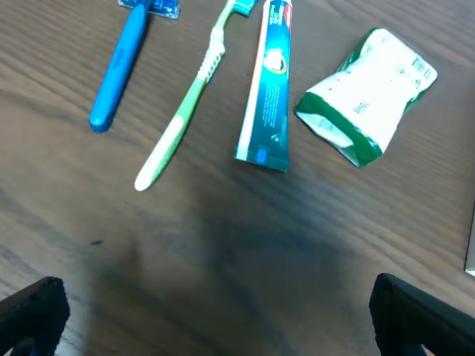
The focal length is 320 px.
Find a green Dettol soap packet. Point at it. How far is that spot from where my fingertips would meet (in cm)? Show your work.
Where the fingertips would meet: pixel (207, 292), depth ≈ 9.5 cm
Green Dettol soap packet: pixel (352, 107), depth ≈ 18.3 cm
Ahead = object depth − fingertip depth = 18.3 − 9.5 = 8.8 cm
Right of the fingertips ≈ 8.2 cm
Down from the fingertips ≈ -7.5 cm
Straight-line distance = √(ahead² + right² + down²) = √(8.8² + 8.2² + (-7.5)²) = 14.2 cm
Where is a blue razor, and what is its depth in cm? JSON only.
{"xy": [126, 54], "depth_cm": 19.9}
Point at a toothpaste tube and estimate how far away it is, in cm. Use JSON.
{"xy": [262, 144], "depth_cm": 19.2}
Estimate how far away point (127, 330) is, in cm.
15.3
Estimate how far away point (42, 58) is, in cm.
20.4
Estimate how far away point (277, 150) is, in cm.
19.3
